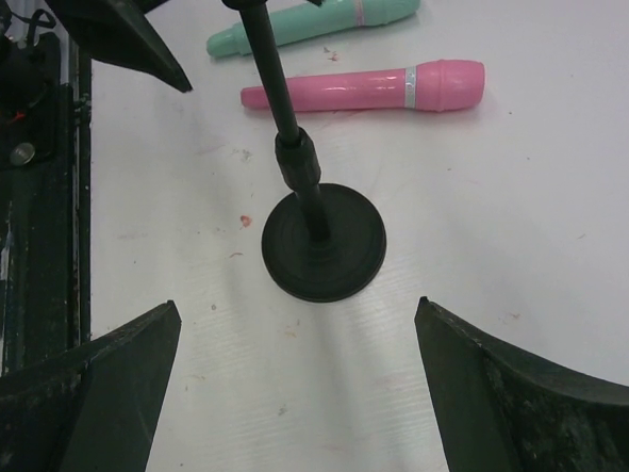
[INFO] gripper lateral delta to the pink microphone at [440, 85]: 122 millimetres to the right
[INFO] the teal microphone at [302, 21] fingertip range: 401 millimetres
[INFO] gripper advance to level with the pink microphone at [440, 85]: 278 millimetres
